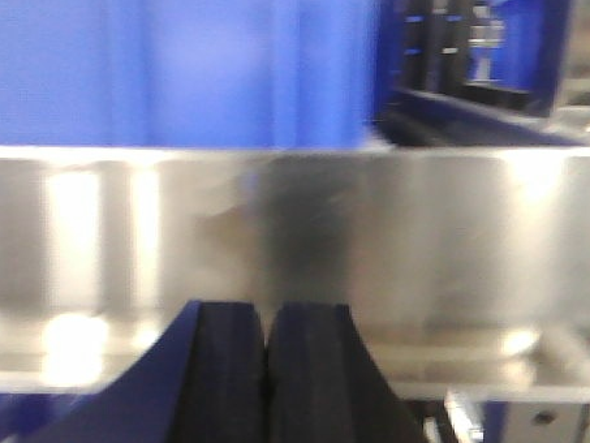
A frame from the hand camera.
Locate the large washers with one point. No large washers in this image.
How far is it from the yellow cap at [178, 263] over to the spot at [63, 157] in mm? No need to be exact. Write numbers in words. No yellow cap in this image.
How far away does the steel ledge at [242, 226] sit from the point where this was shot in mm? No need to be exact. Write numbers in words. Two hundred fifty-six millimetres.
